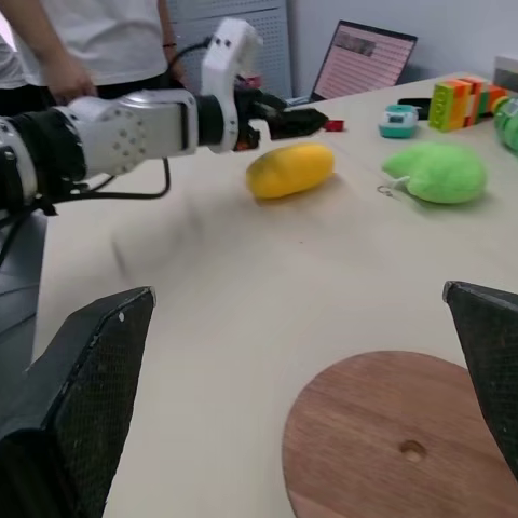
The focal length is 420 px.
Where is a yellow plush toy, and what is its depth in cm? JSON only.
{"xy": [290, 169], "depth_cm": 47.8}
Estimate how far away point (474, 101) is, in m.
0.621
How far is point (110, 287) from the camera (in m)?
0.390
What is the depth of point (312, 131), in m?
0.468
